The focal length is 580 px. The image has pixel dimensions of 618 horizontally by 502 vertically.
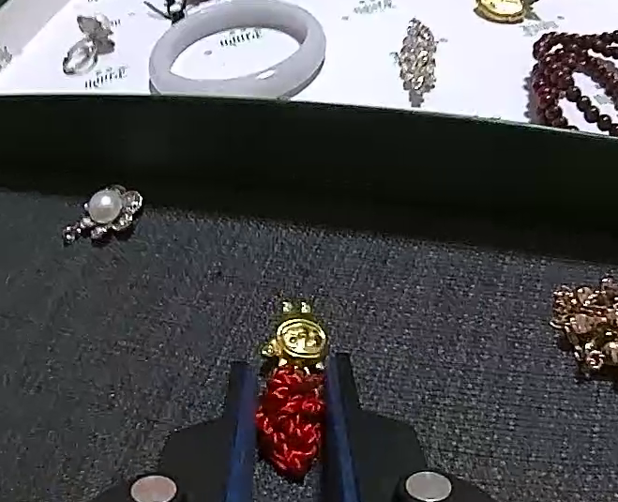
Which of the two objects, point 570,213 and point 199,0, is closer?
point 570,213

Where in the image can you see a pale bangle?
[240, 49]

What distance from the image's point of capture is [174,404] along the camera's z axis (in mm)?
132

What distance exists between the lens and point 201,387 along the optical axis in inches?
5.30

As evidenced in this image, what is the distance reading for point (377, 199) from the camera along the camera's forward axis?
0.526 feet

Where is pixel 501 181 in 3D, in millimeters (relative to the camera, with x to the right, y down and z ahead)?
(50, -18, 142)

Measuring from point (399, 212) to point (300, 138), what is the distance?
3.6 centimetres

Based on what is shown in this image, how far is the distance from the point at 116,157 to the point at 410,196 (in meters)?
0.09

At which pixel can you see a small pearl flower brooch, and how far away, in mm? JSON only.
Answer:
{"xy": [106, 206], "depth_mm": 166}

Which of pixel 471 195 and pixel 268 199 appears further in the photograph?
pixel 268 199

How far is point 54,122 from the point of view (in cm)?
16.4

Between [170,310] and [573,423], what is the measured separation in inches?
4.14

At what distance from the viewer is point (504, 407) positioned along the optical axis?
0.12 meters

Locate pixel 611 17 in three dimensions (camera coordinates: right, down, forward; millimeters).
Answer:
(137, -103, 217)

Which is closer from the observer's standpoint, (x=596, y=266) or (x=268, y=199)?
(x=596, y=266)

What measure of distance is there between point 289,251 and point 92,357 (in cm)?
6.0

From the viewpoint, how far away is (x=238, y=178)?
168 mm

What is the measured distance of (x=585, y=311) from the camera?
0.427 feet

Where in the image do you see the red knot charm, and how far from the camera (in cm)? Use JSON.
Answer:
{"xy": [292, 419], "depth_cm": 12.1}

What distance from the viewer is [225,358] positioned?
139 mm
